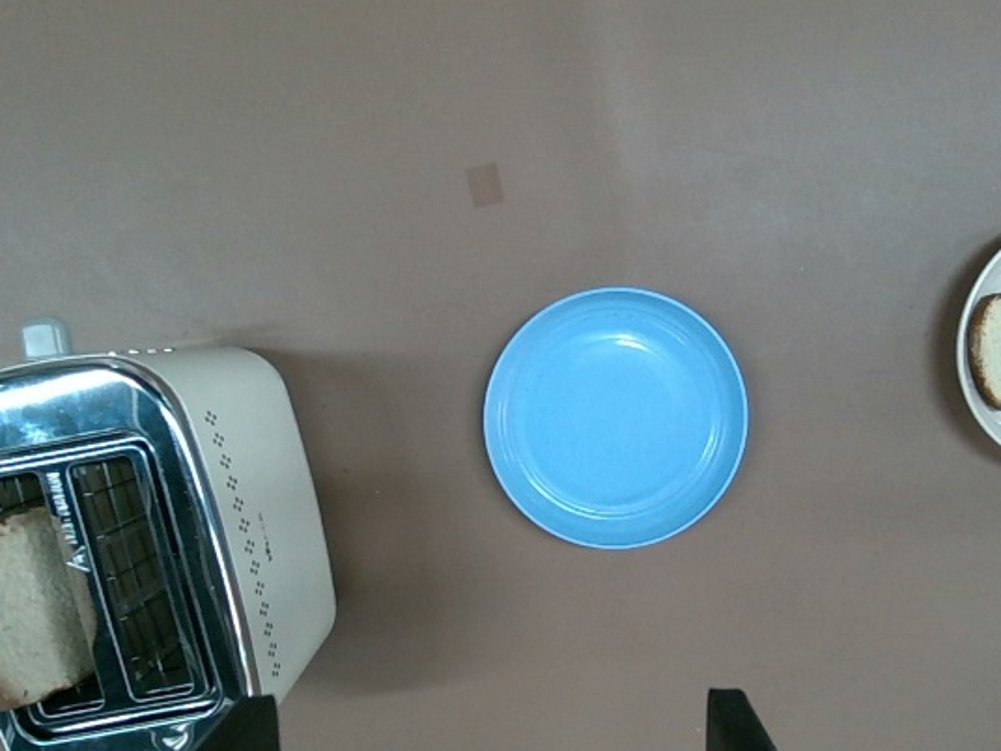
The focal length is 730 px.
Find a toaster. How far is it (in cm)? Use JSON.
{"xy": [161, 454], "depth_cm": 38.7}
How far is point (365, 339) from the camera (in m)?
0.557
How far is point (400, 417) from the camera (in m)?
0.566
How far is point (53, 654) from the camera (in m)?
0.397
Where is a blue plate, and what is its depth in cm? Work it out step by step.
Position in the image: (615, 406)
Opposite edges: (497, 477), (733, 359)
Size in pixels = sqrt((733 - 497)**2 + (477 - 359)**2) = 264 px
Actual size ~ 19.8 cm
Depth = focal length * actual size / size in pixels = 730 * 19.8 / 264 = 54.8 cm
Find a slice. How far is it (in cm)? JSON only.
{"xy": [17, 611], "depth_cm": 38.1}
